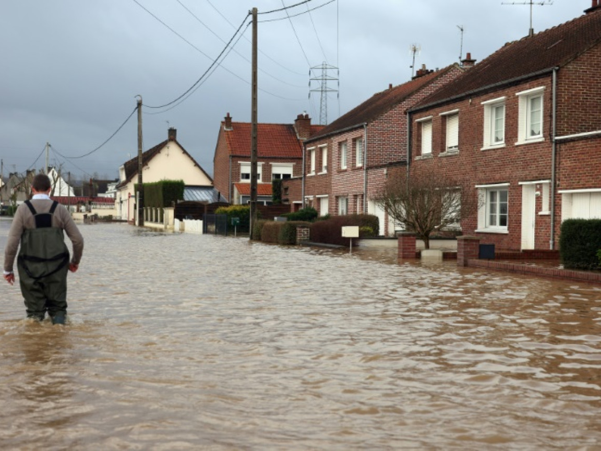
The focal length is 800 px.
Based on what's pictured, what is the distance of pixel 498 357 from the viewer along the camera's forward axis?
25.2 ft

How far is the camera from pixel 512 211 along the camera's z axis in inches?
991

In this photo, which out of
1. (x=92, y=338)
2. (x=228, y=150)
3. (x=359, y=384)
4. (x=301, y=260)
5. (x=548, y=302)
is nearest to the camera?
(x=359, y=384)

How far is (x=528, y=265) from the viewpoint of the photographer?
17581 millimetres

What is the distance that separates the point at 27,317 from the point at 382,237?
21205 mm

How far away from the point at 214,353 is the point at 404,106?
30.3 m

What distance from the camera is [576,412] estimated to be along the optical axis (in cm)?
571

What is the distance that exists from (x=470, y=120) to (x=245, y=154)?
36.6m

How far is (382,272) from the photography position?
58.3ft

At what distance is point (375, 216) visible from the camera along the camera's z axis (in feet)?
102

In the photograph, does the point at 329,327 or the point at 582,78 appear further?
the point at 582,78

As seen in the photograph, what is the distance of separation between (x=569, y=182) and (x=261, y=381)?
17818 millimetres

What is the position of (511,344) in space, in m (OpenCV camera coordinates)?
(2.20, 1.25, 8.38)

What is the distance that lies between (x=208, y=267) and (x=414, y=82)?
24468 mm

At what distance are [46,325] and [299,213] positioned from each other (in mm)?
31477

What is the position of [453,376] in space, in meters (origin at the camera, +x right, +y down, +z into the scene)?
(1.30, 1.29, 6.83)

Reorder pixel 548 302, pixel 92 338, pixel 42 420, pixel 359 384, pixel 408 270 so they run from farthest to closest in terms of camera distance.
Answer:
pixel 408 270
pixel 548 302
pixel 92 338
pixel 359 384
pixel 42 420

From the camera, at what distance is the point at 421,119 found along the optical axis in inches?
1269

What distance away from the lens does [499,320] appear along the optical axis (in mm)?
10197

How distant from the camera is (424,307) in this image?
11.5 meters

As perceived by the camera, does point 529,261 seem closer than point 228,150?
Yes

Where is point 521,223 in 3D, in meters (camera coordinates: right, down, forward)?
(6.83, -0.06, 24.76)

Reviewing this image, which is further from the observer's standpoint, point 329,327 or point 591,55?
point 591,55
